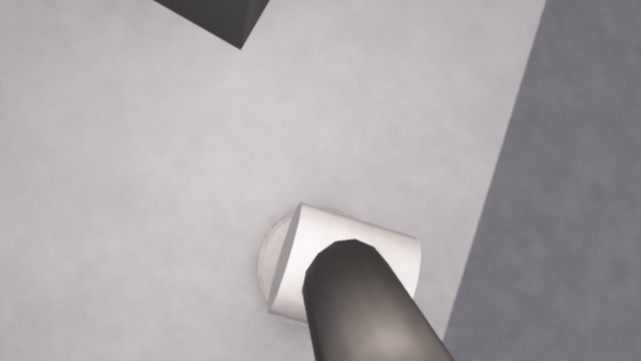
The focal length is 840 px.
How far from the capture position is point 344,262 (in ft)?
1.723

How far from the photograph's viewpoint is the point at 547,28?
5.900ft

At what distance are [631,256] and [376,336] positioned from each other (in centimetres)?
155.3

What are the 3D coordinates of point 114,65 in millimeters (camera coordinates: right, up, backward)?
(-190, 106, -780)

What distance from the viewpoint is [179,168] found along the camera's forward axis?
0.781 meters

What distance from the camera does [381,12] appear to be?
817 millimetres

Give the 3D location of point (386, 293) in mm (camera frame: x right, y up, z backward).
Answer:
(35, -60, -449)

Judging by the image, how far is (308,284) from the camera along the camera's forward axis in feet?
1.797

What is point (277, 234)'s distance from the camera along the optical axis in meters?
0.754

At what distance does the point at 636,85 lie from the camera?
181.7 centimetres

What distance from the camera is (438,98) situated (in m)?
0.819

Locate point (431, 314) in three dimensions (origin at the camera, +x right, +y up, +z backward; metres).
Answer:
(0.107, -0.128, -0.803)

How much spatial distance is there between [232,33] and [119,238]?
21.2 centimetres

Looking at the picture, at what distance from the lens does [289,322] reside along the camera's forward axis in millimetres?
753

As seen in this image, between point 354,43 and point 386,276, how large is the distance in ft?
1.192
